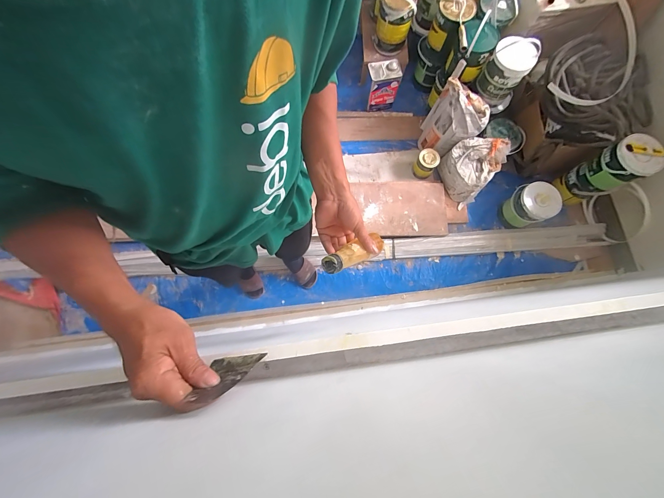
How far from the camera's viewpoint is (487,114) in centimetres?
131.4

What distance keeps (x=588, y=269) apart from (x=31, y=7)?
6.190 ft

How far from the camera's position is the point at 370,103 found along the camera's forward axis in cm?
159.5

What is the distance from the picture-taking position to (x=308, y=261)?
1.46m

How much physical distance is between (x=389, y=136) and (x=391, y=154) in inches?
5.28

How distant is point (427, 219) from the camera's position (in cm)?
144.4

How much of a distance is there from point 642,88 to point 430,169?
811 mm

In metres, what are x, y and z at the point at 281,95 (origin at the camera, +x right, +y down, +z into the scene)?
(-0.050, -0.154, 0.287)

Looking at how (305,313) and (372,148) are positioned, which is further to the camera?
(372,148)

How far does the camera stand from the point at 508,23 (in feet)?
4.14

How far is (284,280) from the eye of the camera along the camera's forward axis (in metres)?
1.45

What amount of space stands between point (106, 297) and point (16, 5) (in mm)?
237

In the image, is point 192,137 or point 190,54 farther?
point 192,137

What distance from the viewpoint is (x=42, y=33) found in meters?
0.15

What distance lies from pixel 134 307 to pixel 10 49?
0.22m

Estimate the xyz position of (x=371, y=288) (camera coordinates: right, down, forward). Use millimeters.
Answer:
(198, 199, 1438)

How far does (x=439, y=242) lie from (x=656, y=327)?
106.4 cm

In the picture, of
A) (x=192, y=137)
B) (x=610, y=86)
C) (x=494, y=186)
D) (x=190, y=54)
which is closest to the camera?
(x=190, y=54)

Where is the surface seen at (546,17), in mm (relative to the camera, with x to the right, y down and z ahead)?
(975, -1055, 1310)

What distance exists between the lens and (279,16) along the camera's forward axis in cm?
22.4

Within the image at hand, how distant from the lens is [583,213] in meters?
1.44

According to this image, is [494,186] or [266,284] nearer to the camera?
[266,284]

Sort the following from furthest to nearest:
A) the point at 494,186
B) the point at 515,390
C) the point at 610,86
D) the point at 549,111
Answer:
the point at 494,186
the point at 549,111
the point at 610,86
the point at 515,390
